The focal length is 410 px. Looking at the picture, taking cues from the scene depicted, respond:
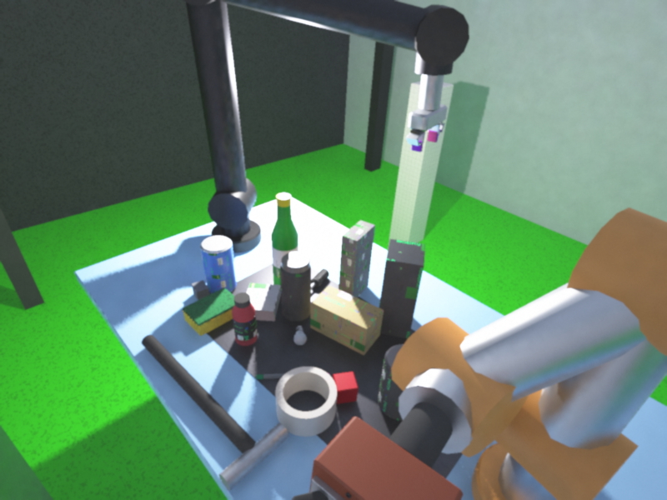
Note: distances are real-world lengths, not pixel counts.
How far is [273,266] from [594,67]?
8.047ft

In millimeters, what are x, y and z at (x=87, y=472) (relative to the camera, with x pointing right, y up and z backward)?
(-828, -749, -1366)

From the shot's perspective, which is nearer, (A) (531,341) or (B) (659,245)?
(B) (659,245)

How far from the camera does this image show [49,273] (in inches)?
87.73

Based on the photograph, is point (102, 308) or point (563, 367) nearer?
point (563, 367)

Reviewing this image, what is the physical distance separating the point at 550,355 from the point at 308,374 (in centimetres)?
40.8

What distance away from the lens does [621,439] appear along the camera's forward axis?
1.462 feet

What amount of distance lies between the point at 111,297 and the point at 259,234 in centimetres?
37.8

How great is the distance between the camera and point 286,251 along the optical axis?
87.0cm

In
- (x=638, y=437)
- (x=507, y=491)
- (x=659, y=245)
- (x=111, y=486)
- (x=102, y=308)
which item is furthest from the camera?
(x=111, y=486)

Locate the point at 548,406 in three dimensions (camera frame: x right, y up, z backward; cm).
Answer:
(24.4, -17.7, -45.9)

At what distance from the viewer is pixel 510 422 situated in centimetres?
48.6

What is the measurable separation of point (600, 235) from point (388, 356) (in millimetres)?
363

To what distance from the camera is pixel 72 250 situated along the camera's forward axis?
7.936ft

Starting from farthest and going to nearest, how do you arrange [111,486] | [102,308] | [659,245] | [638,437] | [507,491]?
[111,486]
[102,308]
[638,437]
[507,491]
[659,245]

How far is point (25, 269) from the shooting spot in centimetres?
190.5

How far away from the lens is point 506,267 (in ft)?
8.07

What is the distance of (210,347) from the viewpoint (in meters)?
0.79

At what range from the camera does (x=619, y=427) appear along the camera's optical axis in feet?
1.38

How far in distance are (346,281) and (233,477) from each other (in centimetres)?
43.8

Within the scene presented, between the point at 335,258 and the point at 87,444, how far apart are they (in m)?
1.18

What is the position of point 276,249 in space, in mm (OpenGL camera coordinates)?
(-123, 1, -873)
